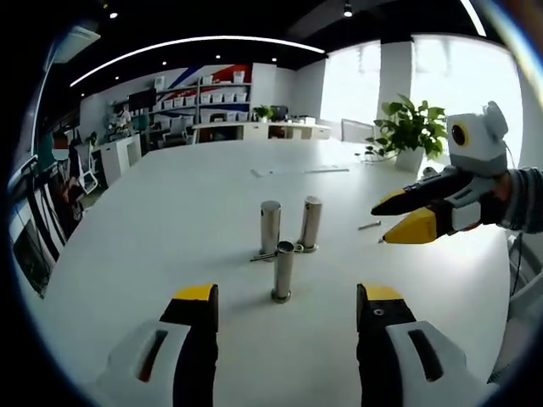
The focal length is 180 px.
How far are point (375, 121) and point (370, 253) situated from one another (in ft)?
2.448

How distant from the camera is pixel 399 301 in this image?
0.074 metres

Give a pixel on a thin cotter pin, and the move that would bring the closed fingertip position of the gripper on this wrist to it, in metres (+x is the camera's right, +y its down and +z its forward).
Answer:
(261, 255), offset (-0.027, -0.004, 0.081)

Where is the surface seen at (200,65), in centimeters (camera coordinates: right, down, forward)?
(-239.4, -411.2, 359.0)

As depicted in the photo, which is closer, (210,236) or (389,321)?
(389,321)

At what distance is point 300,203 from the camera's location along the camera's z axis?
12.61 inches

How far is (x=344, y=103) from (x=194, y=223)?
3.936 m

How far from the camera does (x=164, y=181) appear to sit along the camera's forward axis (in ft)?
1.236

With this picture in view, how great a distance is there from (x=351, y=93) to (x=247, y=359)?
3980 mm

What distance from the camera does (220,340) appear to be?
0.108 m

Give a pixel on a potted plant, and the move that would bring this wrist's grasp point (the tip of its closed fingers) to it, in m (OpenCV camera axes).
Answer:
(411, 127), offset (0.552, -0.403, 0.457)

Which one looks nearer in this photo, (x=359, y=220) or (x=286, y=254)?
(x=286, y=254)

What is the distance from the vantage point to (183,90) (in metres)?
3.660

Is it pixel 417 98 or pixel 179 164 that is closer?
pixel 179 164

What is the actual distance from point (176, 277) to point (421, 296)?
0.274 m

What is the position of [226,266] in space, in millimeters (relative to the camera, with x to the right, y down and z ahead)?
(-61, 64, 181)

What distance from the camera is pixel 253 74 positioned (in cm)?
412.7

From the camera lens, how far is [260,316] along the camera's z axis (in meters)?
0.134

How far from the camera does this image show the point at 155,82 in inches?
119.09
